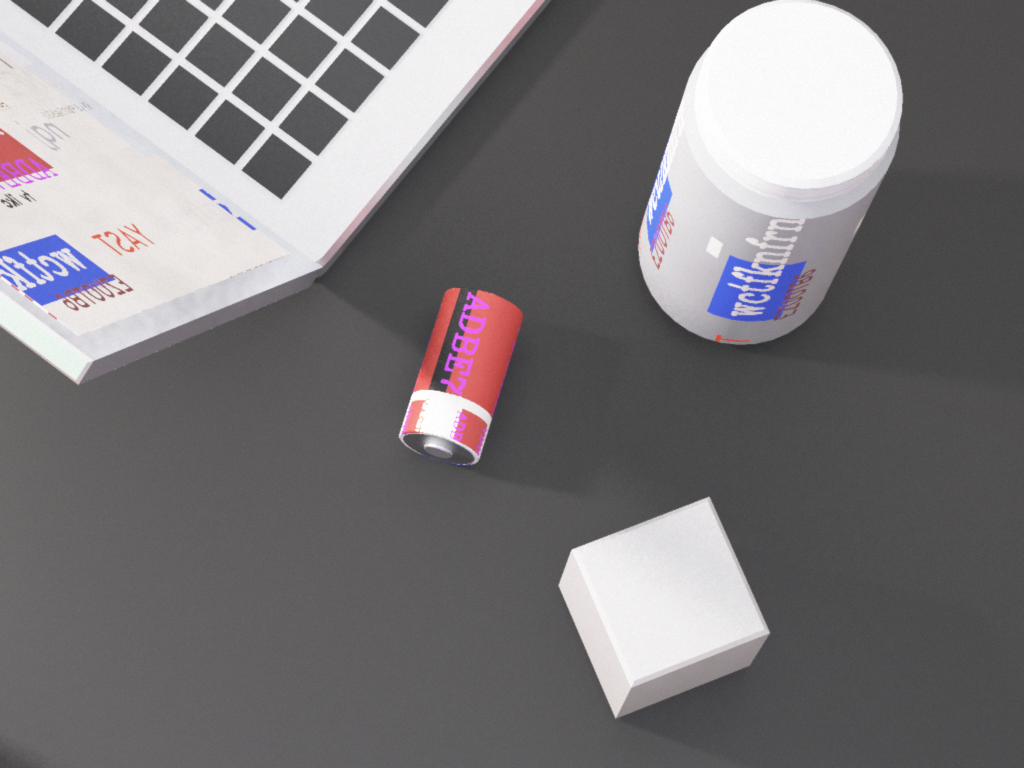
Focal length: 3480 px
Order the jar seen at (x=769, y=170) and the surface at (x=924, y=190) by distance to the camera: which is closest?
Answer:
The jar seen at (x=769, y=170)
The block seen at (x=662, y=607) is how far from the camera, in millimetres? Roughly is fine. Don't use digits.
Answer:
One thousand forty-two millimetres
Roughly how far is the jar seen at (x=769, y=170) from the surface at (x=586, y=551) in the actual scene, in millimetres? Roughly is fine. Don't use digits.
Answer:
One hundred thirty-six millimetres
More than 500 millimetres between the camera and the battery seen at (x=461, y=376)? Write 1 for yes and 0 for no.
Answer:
1
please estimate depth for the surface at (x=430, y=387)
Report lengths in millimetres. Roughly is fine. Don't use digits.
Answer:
One thousand eighty-one millimetres
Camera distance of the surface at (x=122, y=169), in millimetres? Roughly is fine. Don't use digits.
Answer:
One thousand sixty-nine millimetres
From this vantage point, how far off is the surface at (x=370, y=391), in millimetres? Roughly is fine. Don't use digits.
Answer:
One thousand one hundred three millimetres
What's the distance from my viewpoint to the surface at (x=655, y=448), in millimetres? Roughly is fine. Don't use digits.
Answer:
One thousand one hundred five millimetres
